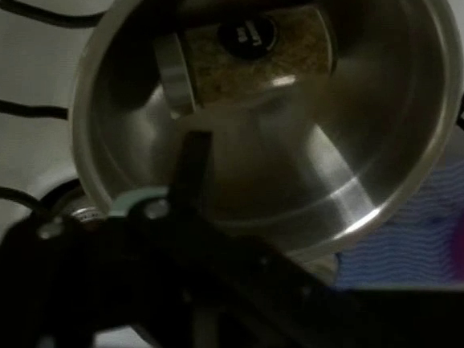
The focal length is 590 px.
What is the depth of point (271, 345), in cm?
8.0
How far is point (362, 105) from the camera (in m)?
0.322
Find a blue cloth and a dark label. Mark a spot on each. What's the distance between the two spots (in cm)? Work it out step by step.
Blue cloth: pixel (400, 256), depth: about 46.3 cm
Dark label: pixel (247, 35), depth: about 29.8 cm
Difference in the image plane: about 19.8 cm
Depth difference = 46.3 - 29.8 = 16.5 cm
Straight-line distance = sqrt(difference in the image plane^2 + depth difference^2) = sqrt(19.8^2 + 16.5^2) = 25.8 cm
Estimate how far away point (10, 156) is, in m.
0.388
